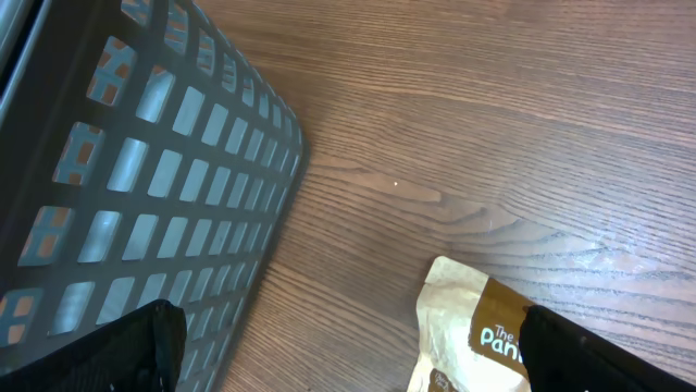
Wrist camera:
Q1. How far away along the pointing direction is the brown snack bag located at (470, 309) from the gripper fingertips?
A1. Around 127 mm.

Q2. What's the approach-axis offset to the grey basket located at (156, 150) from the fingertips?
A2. Around 100 mm.

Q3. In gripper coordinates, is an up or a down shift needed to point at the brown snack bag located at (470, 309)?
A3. Down.

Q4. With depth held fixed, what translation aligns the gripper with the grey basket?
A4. Left: 97 mm; up: 14 mm.

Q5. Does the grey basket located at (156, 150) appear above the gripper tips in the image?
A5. Yes.

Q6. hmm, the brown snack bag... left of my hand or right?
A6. Right.

